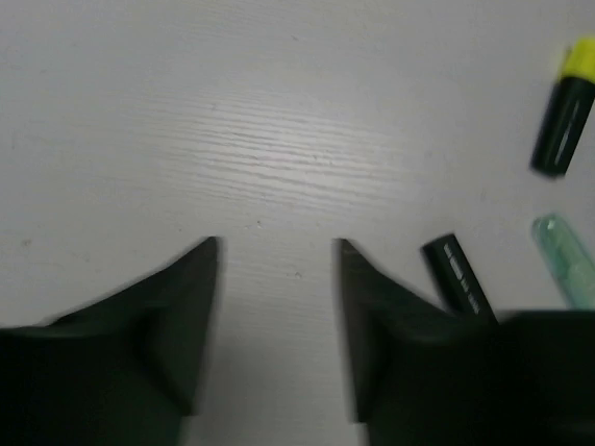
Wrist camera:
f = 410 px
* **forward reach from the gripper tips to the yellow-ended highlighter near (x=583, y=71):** 0.175 m
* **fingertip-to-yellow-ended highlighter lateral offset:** right: 0.214 m
